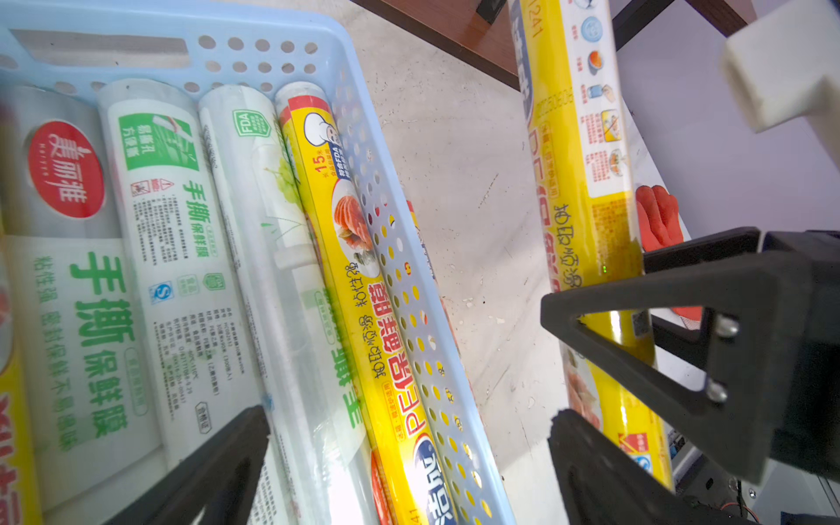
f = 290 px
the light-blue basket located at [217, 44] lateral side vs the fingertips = left
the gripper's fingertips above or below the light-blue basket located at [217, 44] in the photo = below
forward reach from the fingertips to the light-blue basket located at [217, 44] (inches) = 6
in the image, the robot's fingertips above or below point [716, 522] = above
